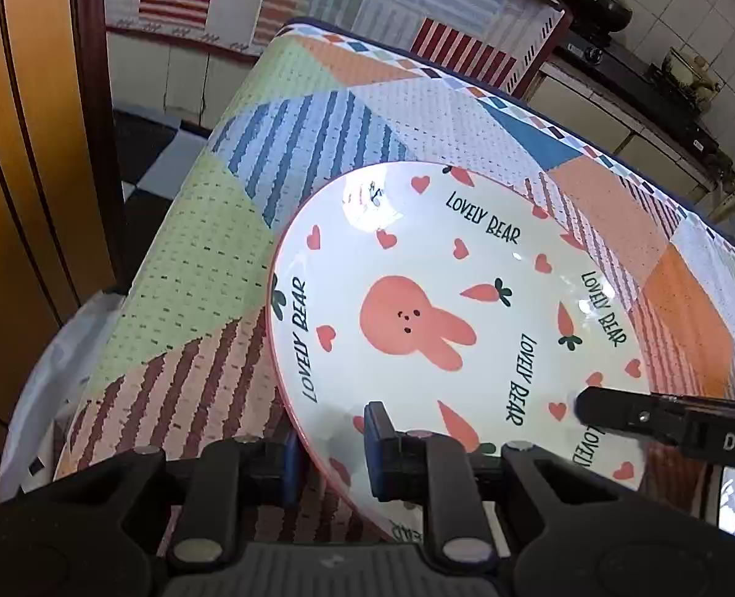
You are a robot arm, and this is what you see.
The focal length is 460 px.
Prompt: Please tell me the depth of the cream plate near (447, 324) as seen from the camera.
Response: Roughly 21.7cm from the viewpoint.

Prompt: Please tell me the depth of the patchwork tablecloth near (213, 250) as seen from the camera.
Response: Roughly 20.2cm from the viewpoint.

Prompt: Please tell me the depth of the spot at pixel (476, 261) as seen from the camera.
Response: Roughly 24.2cm from the viewpoint.

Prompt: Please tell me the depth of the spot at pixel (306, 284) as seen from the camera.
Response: Roughly 18.3cm from the viewpoint.

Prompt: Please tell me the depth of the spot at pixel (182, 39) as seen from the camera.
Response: Roughly 100.5cm from the viewpoint.

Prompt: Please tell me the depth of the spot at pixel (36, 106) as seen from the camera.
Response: Roughly 24.8cm from the viewpoint.

